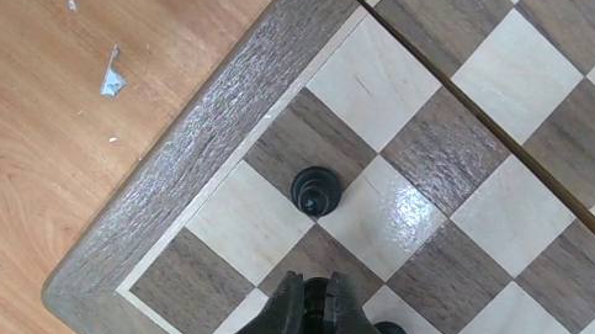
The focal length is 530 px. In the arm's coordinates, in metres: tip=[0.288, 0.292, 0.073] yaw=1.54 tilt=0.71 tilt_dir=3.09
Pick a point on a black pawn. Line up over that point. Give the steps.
Black pawn: pixel (314, 185)
Spot straight below the gripper: (322, 263)
Gap right in the picture: about -0.002 m
Gap up in the picture: about 0.027 m
Picture right, in the arm's axes = (cos(yaw), sin(yaw)) = (cos(1.54), sin(1.54)) = (0.031, 1.000)
Picture up, in the arm's axes = (-sin(yaw), cos(yaw)) = (-1.000, 0.031)
Move = gap right * picture right + gap up * picture up = -0.002 * (0.031, 1.000) + 0.027 * (-1.000, 0.031) = (-0.027, -0.001) m
Goal = tip + move = (0.288, 0.292) + (-0.027, -0.001) = (0.261, 0.291) m
Length of the move = sqrt((-0.027)^2 + (-0.001)^2) = 0.027 m
Already lined up (within 0.02 m)? 0.027 >= 0.02, so no
